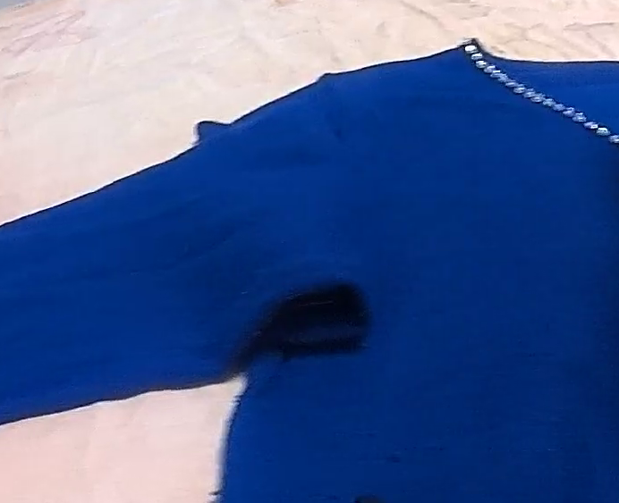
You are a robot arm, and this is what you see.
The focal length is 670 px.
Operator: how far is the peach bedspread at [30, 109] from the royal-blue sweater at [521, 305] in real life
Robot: About 31.9 centimetres.
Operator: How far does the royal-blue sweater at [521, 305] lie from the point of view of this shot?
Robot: About 22.0 centimetres.
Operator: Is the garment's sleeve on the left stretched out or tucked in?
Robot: stretched out
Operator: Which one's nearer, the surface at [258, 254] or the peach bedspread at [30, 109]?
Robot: The surface at [258, 254].
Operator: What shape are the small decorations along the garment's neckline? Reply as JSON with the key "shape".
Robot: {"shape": "round"}
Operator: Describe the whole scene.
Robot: A blue long-sleeved garment lies spread out on a pale, peach-coloured cloth surface. A row of small, light, bead-like decorations runs along its neckline, and a dark, blurry patch shows near the underarm. Part of the garment is cut off by the edges of the photo.
